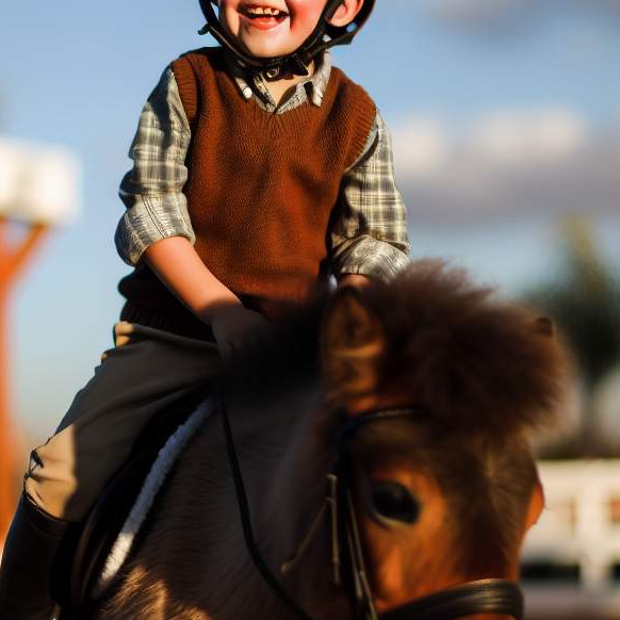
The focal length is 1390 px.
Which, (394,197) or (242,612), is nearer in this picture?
(242,612)

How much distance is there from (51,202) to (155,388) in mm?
12314

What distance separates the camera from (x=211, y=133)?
3151mm

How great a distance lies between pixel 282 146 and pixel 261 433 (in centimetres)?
70

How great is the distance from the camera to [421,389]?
2251 mm

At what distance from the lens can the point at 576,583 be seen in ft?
53.6

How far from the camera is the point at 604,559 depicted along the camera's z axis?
52.3ft

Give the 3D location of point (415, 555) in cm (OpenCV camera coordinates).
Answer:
(16, 38, 219)

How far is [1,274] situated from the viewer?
14.9 m

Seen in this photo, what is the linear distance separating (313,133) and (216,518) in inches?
36.4

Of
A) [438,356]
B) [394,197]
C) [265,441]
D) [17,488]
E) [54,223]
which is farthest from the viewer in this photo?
[17,488]

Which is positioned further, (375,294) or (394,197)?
(394,197)

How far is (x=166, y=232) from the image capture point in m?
3.05

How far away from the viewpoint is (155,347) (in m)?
3.23

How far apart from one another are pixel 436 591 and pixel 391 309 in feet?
1.57

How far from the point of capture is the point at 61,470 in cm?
307

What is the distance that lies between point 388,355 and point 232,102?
1059mm

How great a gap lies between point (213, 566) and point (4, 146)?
12.8 meters

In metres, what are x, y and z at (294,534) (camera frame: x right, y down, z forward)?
(-0.03, 0.39, 2.48)

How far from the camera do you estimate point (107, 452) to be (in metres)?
3.10

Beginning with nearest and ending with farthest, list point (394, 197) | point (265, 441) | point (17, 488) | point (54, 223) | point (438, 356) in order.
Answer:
point (438, 356) < point (265, 441) < point (394, 197) < point (54, 223) < point (17, 488)

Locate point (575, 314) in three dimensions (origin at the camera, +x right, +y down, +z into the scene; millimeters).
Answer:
(5617, 91, 29769)

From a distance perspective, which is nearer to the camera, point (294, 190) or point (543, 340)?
point (543, 340)
